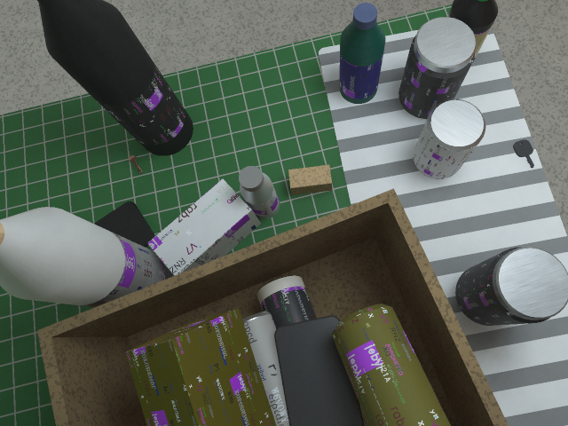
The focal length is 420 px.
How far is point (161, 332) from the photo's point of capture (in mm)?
604

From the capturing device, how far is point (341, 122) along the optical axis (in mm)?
665

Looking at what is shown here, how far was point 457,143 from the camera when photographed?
518 mm

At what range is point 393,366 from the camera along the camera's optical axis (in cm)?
38.2

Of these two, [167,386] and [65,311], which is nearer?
[167,386]

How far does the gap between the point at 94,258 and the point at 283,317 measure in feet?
0.722

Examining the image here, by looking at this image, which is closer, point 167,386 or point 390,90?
point 167,386

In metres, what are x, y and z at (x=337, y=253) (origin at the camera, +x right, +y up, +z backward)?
(0.078, -0.058, -0.605)

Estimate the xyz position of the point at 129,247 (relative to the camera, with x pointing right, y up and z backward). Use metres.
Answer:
(-0.179, -0.040, -0.504)

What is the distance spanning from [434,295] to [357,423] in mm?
154

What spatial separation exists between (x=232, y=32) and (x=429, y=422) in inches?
70.80

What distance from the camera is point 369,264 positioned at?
59.6 cm

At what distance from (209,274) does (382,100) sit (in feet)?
1.321

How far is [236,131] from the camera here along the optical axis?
68.4 cm

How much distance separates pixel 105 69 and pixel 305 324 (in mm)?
356

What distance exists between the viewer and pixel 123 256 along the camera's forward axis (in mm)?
479

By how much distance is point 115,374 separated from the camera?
53.8 cm

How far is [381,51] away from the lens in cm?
56.3

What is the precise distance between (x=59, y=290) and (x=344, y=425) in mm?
305

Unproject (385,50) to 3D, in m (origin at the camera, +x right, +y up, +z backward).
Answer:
(0.170, 0.271, -0.692)
